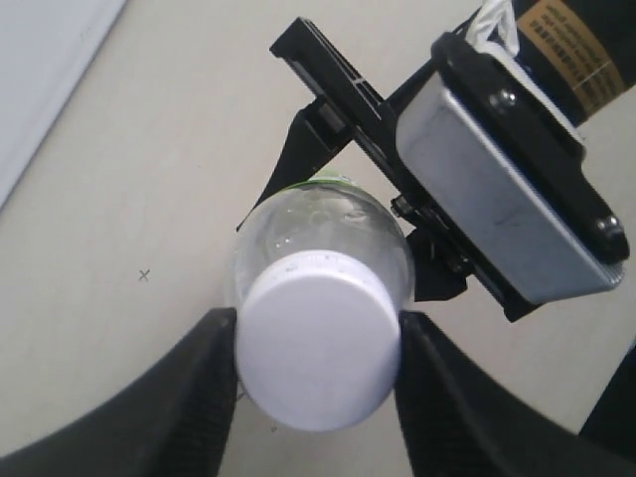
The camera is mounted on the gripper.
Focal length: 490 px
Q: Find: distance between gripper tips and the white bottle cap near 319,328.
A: Around 19mm
